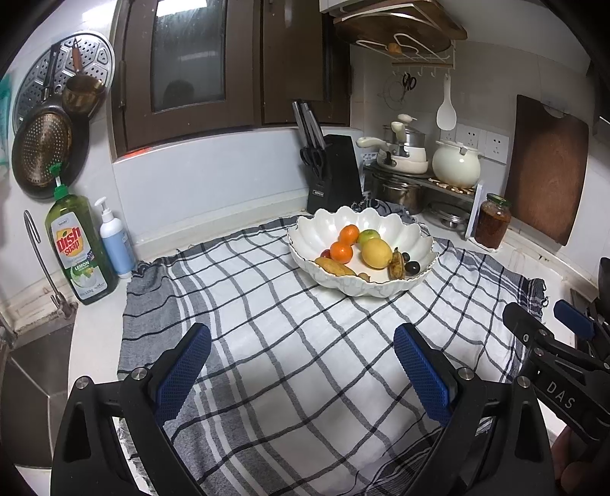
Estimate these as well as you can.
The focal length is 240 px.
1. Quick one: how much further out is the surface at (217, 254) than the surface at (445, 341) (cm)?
21.3
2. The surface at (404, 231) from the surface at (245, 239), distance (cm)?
37.2
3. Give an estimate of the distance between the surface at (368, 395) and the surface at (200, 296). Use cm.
31.5
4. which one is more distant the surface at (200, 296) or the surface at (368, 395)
surface at (200, 296)
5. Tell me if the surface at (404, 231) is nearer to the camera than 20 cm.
no
